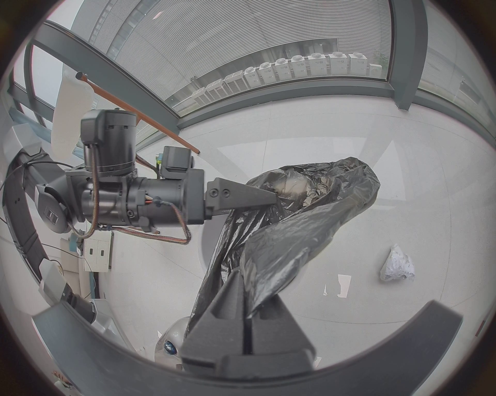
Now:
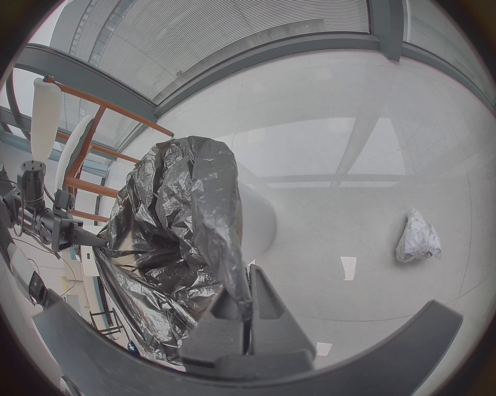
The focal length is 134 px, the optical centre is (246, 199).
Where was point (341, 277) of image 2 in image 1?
[337, 289]
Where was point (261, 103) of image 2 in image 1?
[288, 144]
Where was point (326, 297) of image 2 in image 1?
[326, 303]
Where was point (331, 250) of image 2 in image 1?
[332, 269]
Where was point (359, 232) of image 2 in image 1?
[353, 258]
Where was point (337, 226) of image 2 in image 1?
[337, 252]
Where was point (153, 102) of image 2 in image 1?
[177, 114]
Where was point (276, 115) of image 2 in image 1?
[299, 158]
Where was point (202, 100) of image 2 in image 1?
[229, 125]
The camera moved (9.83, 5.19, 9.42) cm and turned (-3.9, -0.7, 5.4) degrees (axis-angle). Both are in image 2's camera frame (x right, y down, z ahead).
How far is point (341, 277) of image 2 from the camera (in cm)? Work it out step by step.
Match in image 1: (337, 289)
Lens distortion: too large to triangulate
Depth ≈ 23.3 cm
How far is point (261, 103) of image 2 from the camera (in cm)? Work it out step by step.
Match in image 1: (288, 144)
Lens distortion: too large to triangulate
Depth ≈ 39.1 cm
